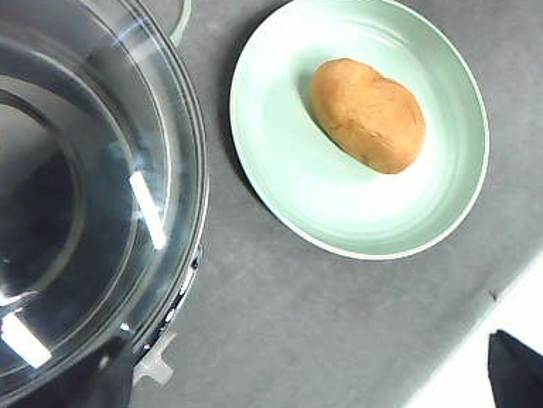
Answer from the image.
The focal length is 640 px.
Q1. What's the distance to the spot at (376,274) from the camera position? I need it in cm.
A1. 46.7 cm

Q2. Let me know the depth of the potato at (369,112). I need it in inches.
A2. 17.2 in

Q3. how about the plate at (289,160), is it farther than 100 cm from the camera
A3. no

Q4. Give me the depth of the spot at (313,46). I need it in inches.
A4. 19.2 in

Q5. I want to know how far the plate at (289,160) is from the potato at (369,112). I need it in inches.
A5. 2.7 in

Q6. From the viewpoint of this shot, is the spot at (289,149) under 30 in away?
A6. yes

